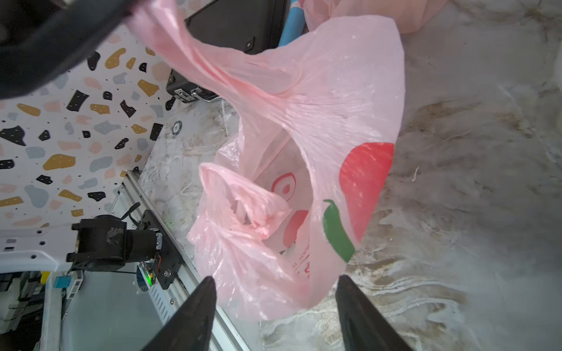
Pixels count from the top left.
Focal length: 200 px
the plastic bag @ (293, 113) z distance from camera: 127 mm
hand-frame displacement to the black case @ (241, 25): 73 mm left; 159 mm up; 398 mm forward
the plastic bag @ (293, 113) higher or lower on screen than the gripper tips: higher
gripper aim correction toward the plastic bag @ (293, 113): 10 mm right; 64 mm up
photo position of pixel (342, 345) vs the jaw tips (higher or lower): lower
